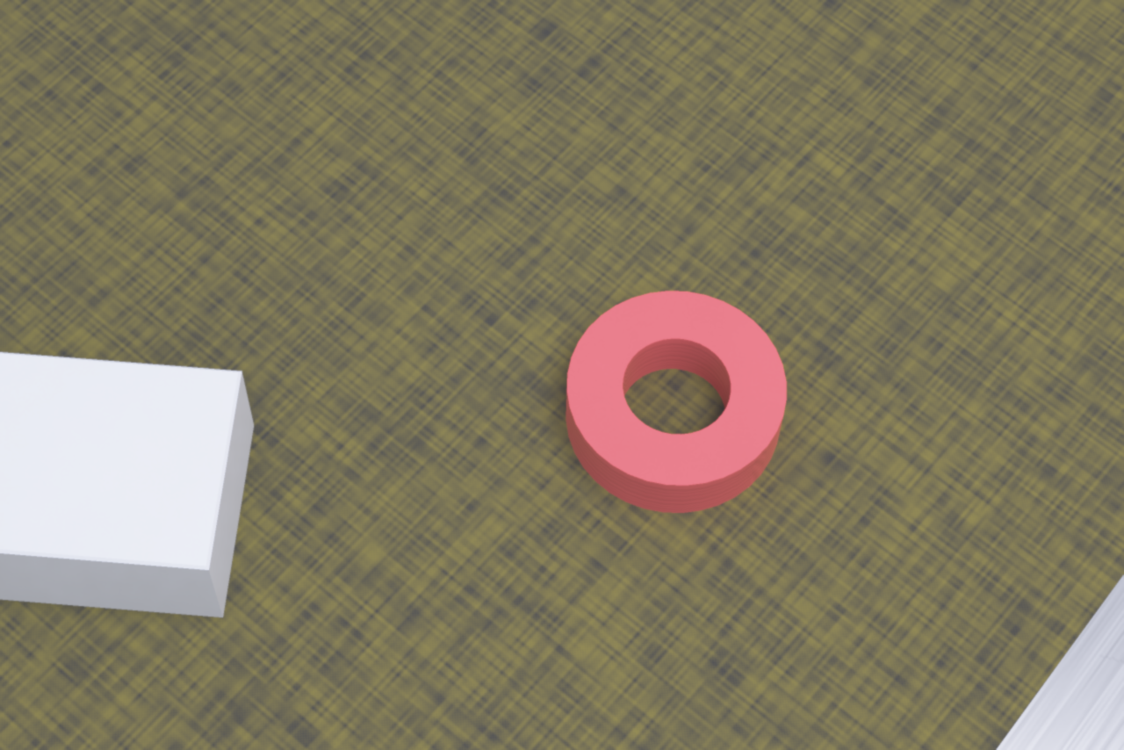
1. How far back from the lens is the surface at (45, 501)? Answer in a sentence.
The surface at (45, 501) has a depth from the camera of 636 millimeters.
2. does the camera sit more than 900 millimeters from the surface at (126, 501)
no
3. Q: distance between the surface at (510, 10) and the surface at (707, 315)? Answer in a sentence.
The actual distance between the surface at (510, 10) and the surface at (707, 315) is close to 142 millimeters.
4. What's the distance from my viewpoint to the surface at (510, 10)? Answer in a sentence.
Measured from the camera, the surface at (510, 10) is 763 millimeters away.
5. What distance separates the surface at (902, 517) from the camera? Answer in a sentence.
The surface at (902, 517) has a depth from the camera of 678 millimeters.
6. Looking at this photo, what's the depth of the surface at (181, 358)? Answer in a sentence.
From the viewpoint of this photo, the surface at (181, 358) is 699 millimeters away.
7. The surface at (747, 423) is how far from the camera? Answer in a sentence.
In camera coordinates, the surface at (747, 423) has a depth of 670 millimeters.
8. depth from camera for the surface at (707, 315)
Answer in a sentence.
Measured from the camera, the surface at (707, 315) is 687 millimeters away.
